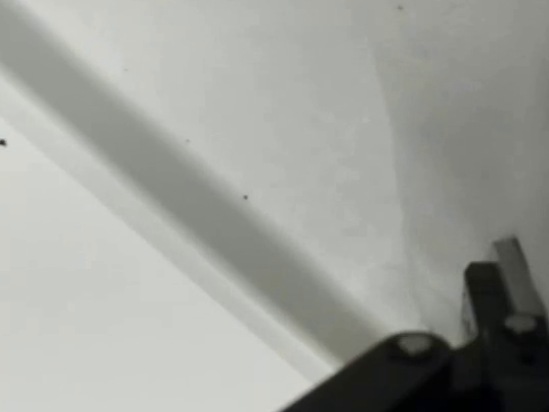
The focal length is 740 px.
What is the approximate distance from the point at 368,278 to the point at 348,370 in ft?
0.438

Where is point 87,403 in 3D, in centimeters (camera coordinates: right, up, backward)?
(-6.9, -7.4, -29.5)

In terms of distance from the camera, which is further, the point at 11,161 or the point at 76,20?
the point at 11,161

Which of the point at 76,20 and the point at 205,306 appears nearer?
the point at 76,20

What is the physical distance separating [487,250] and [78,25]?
14.3 centimetres

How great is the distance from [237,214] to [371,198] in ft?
0.147

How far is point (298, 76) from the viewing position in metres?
0.225

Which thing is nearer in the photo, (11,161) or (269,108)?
(269,108)

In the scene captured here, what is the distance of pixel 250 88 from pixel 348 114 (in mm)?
31

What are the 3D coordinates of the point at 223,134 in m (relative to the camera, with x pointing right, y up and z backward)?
(-0.015, 0.022, -0.239)

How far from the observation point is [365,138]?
0.227 metres

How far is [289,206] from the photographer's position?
24.2 centimetres

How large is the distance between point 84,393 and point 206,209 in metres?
0.095

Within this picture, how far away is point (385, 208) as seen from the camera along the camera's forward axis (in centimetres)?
23.3

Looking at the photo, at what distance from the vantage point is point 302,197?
24.0 cm

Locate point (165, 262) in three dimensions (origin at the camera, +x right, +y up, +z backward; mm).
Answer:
(-36, -19, -262)

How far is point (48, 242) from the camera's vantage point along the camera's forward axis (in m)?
0.270

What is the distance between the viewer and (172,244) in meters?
0.247

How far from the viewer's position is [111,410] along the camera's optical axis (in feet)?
0.962

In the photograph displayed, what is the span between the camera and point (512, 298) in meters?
0.138

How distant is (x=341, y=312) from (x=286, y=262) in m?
0.025
